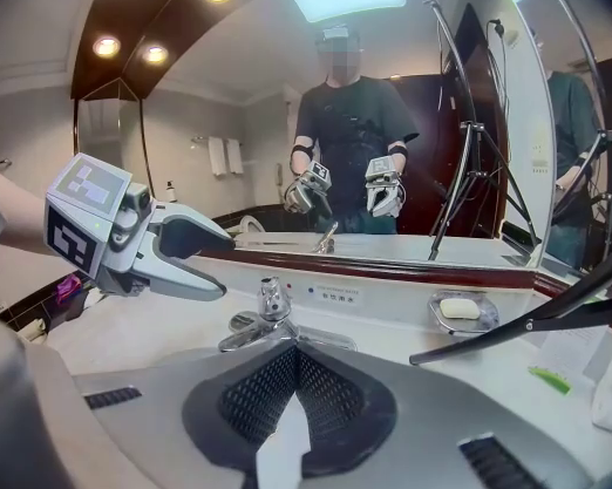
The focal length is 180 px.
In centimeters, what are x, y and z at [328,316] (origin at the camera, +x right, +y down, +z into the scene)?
(4.9, 15.0, 35.3)

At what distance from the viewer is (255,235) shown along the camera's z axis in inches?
43.67

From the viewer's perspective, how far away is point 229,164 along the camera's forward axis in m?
1.624

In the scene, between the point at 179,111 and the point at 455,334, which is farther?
the point at 179,111

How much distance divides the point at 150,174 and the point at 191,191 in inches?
14.81

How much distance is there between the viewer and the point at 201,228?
197mm

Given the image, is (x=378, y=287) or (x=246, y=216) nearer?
(x=378, y=287)

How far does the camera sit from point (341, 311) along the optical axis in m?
0.347

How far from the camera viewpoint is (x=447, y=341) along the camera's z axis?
23.8cm

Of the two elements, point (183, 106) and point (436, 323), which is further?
point (183, 106)

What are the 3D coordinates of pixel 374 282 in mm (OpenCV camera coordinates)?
(120, 65, 294)

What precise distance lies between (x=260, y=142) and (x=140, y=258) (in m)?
2.031

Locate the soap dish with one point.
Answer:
(460, 310)

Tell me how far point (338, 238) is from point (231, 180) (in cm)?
143.5

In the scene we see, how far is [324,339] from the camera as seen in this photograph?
294mm

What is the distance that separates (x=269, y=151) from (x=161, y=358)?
1.981 m

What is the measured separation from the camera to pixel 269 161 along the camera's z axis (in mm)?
1827

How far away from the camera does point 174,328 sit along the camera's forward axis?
0.338 meters
